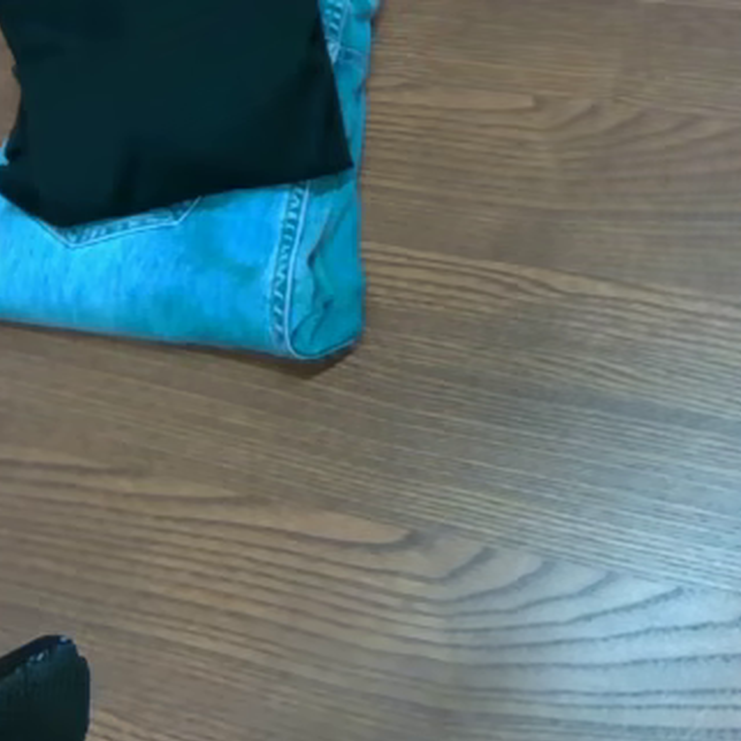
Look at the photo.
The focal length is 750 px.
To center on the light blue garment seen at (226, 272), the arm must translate left.
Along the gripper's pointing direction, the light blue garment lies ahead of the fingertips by 324 mm.
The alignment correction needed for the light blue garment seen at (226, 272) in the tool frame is 119 mm left and 35 mm down.
